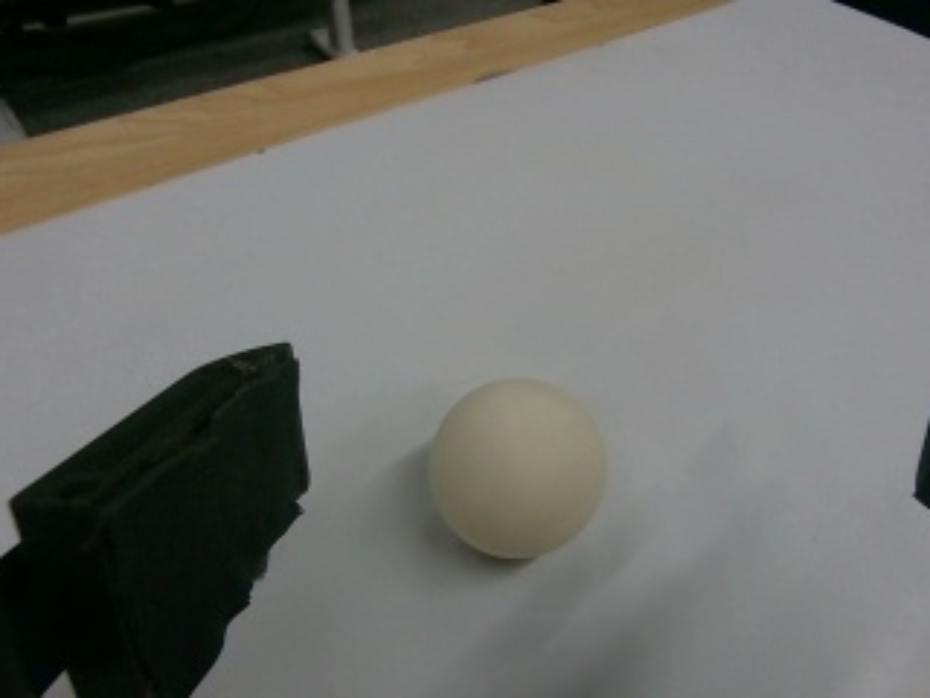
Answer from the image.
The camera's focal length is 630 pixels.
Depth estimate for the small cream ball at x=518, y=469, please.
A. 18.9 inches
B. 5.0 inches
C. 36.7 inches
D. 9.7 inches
B.

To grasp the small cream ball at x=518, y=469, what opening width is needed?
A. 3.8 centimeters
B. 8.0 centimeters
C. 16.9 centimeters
A.

